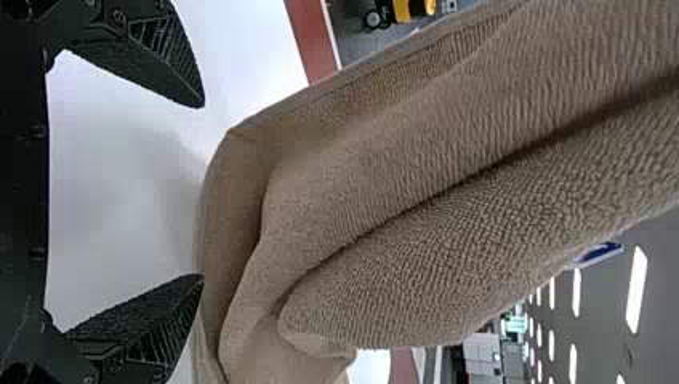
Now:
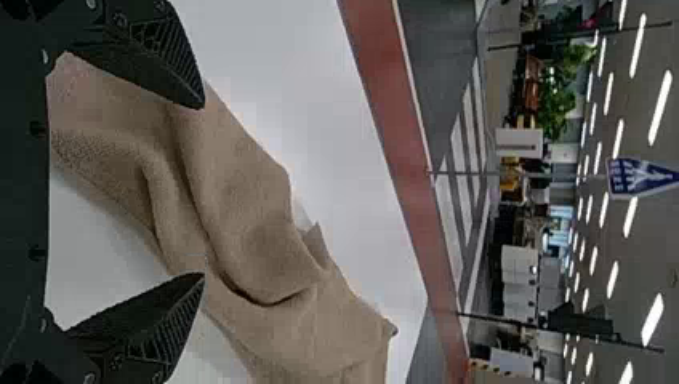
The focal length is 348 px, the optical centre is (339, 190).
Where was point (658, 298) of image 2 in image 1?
[620, 379]
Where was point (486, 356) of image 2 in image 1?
out of view
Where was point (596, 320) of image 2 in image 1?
out of view
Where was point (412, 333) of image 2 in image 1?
out of view
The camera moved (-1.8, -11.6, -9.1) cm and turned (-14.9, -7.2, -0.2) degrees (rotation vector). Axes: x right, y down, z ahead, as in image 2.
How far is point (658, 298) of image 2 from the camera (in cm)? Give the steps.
Match in image 1: (620, 379)
Lens distortion: small
Corrected for the turn = (620, 379) rotated by (14.9, 7.2, 0.2) degrees = (664, 289)
Disparity in y = 289 - 298 = -9 px, too small to triangulate
Depth ~ 522.7 cm
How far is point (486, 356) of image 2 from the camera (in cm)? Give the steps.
Match in image 1: out of view, so can't triangulate
Depth ~ 656.3 cm
